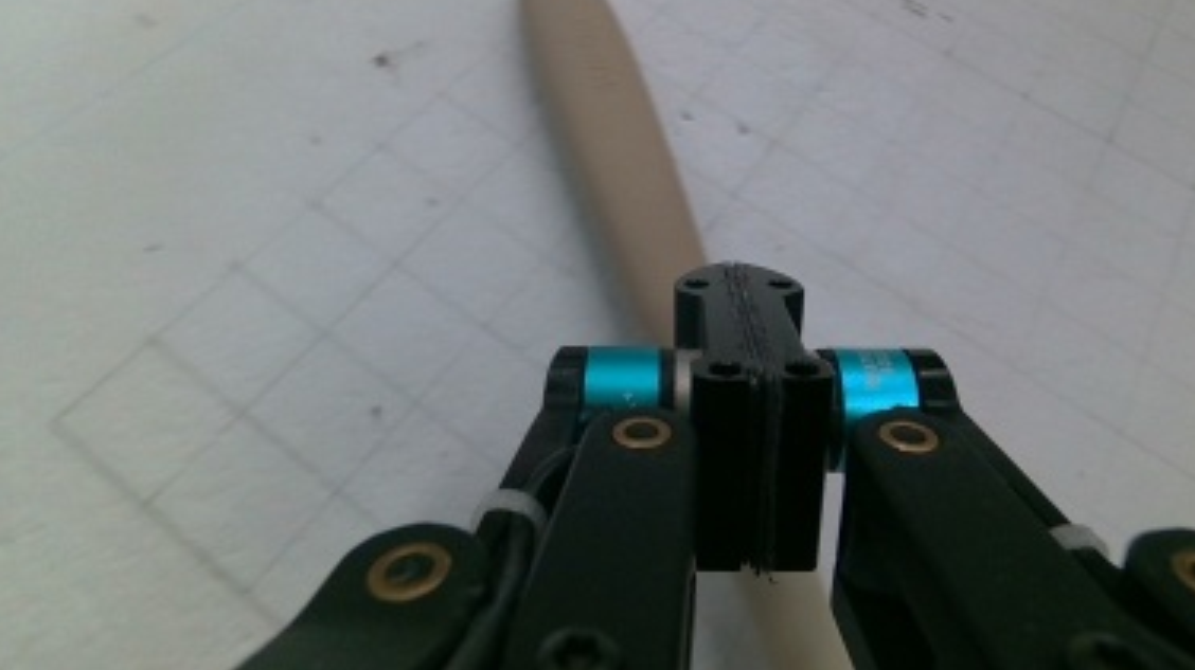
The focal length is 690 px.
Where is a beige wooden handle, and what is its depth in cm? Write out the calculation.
Location: (592, 80)
Edges: (570, 160), (660, 127)
Apparent size = sqrt((660 - 570)**2 + (160 - 127)**2) = 96 px
Physical size ~ 2.2 cm
Distance from the camera = focal length * physical size / apparent size = 690 * 2.2 / 96 = 15.8 cm
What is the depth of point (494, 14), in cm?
17.9
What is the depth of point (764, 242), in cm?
15.6
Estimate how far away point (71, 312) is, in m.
0.130
